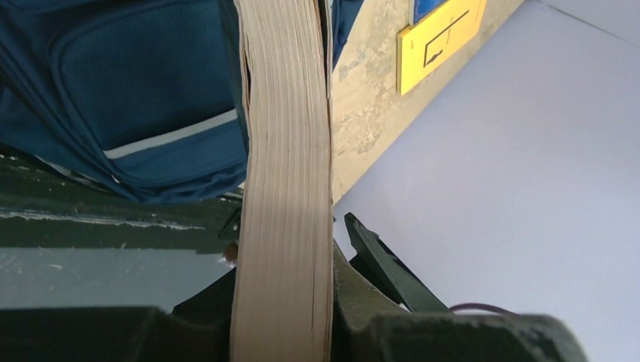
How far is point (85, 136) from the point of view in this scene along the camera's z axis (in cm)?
25.3

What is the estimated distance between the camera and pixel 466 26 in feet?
2.103

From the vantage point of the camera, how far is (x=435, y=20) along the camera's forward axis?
56.0cm

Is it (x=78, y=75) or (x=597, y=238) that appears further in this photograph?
(x=597, y=238)

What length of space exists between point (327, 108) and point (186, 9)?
0.217 meters

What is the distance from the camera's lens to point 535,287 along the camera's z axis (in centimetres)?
69.6

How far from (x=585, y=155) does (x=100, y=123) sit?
0.851 meters

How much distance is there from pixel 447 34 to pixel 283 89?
25.15 inches

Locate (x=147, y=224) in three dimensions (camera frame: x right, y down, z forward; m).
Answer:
(-0.237, 0.059, 0.462)

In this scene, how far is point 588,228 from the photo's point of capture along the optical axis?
2.225ft

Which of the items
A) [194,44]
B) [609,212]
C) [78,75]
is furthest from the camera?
[609,212]

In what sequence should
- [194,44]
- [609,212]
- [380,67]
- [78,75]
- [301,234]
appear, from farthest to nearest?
[609,212]
[380,67]
[194,44]
[78,75]
[301,234]

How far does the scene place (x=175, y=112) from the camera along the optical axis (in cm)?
28.7

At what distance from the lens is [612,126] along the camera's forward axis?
693mm

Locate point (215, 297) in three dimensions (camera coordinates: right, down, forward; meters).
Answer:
(-0.024, 0.027, 0.077)

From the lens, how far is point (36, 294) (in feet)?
1.377

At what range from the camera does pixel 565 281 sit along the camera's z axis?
677mm

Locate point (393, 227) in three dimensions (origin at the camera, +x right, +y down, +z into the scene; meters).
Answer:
(0.181, 0.116, 0.845)

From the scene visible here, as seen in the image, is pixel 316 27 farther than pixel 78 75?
No

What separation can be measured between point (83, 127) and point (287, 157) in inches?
9.45

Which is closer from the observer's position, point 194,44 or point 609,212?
point 194,44

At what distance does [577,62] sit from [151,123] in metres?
0.876
